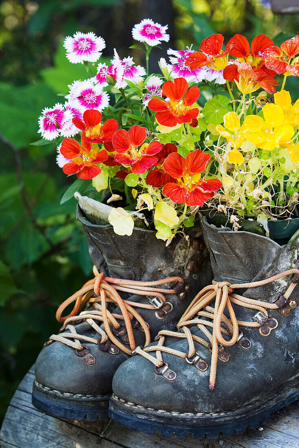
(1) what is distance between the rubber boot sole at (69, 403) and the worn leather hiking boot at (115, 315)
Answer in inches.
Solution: 3.9
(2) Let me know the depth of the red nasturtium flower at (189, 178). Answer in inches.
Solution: 23.4
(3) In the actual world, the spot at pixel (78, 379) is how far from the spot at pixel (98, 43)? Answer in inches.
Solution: 13.1
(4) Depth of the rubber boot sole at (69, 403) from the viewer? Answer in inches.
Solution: 25.4
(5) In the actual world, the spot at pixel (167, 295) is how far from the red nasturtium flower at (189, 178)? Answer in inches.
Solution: 6.0
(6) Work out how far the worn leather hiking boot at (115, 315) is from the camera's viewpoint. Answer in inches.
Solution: 26.8
